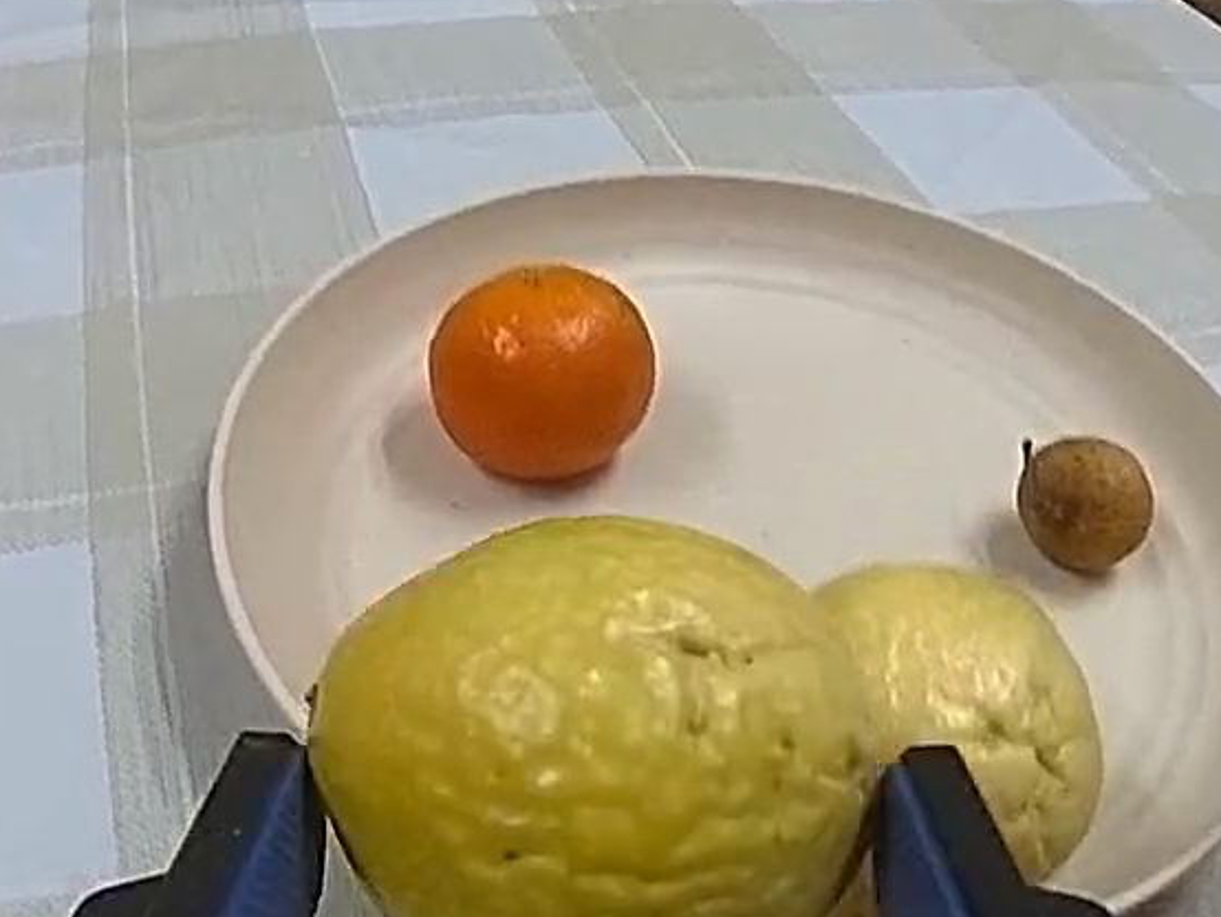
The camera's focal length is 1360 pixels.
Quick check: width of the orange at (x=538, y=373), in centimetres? About 4.6 centimetres across.
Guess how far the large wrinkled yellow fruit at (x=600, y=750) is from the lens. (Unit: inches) 4.4 inches or so.
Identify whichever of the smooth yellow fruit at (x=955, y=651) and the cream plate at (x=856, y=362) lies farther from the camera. the cream plate
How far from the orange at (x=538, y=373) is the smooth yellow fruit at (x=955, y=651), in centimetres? About 11.7 centimetres.
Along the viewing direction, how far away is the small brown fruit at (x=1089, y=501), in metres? I'd estimate 0.271 metres.
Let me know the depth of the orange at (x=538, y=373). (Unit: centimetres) 27.7 centimetres or so.
